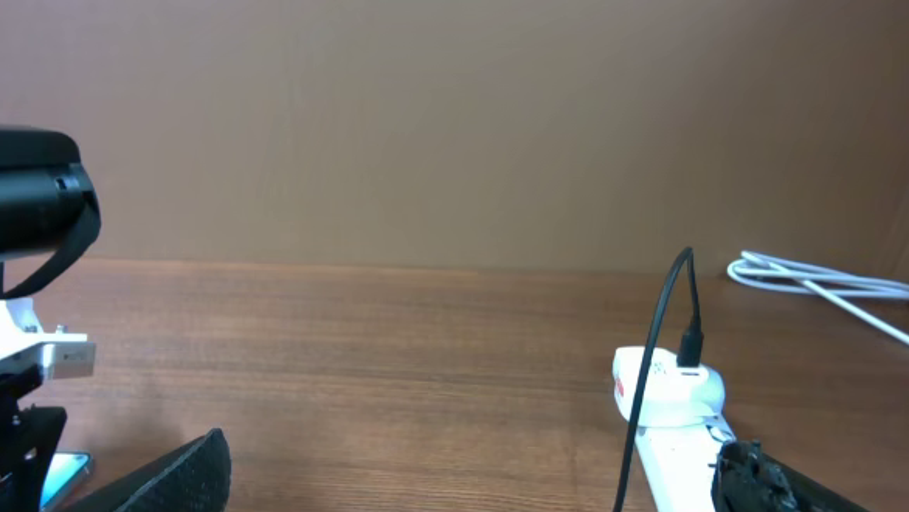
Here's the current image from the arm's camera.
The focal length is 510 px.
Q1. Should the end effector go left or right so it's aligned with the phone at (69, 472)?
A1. My answer: left.

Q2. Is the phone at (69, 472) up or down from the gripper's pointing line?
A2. Move down.

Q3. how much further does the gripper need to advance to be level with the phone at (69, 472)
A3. Close to 0.164 metres.

